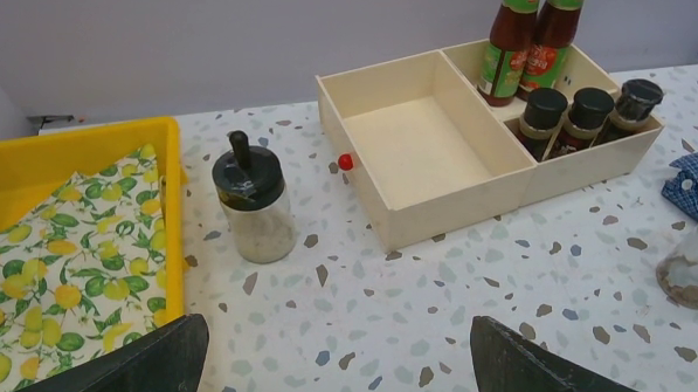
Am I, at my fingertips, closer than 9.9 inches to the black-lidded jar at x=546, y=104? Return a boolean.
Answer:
False
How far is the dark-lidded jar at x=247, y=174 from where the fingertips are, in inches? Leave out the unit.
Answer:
11.3
